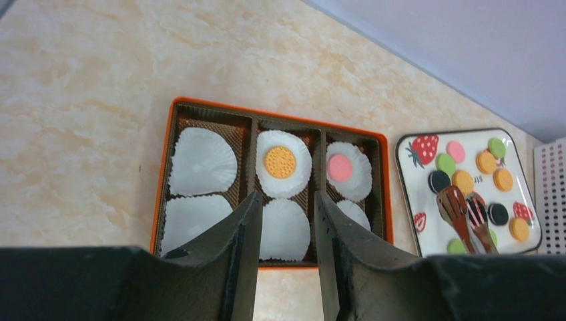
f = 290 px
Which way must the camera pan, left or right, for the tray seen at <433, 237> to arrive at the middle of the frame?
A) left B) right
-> B
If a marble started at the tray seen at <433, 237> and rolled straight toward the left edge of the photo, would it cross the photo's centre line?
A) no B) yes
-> B
